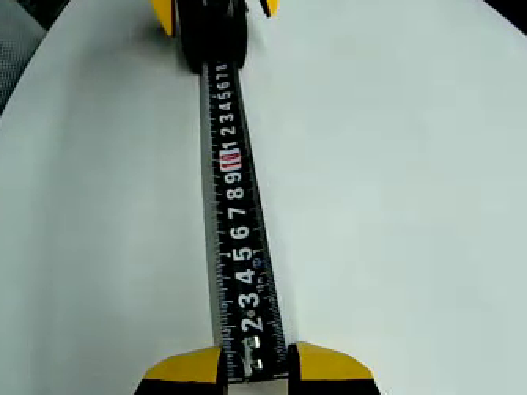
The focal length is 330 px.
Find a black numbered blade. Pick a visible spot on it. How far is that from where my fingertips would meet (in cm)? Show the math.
Where the fingertips would meet: pixel (267, 333), depth ≈ 12.5 cm
Black numbered blade: pixel (252, 345), depth ≈ 11.3 cm
Ahead = object depth − fingertip depth = 11.3 − 12.5 = -1.2 cm
Right of the fingertips ≈ -0.6 cm
Down from the fingertips ≈ -0.1 cm
Total distance = √(ahead² + right² + down²) = √((-1.2)² + (-0.6)² + (-0.1)²) = 1.3 cm
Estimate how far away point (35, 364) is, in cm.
11.6
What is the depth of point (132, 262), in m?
0.146
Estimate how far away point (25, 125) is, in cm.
20.8
